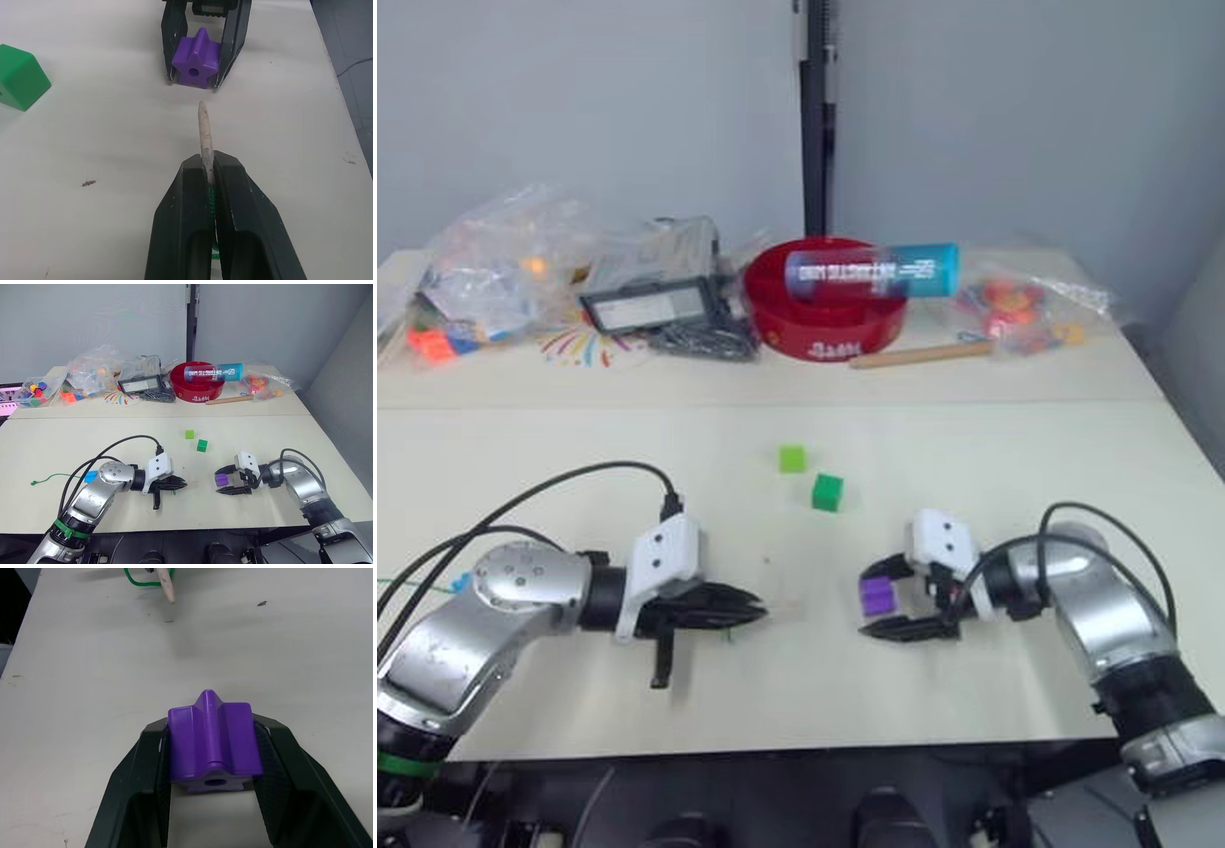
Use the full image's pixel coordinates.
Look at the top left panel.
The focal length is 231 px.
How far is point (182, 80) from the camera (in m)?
0.17
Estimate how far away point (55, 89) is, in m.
0.17
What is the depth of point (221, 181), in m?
0.07
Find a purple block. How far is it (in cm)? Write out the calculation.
Position in the image: (196, 58)
Edge pixels: (191, 85), (202, 28)
Span in pixels = √((202 - 191)² + (85 - 28)²) = 58 px
Real span ≈ 4.0 cm
Distance from the camera = focal length × real span / span in pixels = 231 × 4.0 / 58 = 15.9 cm
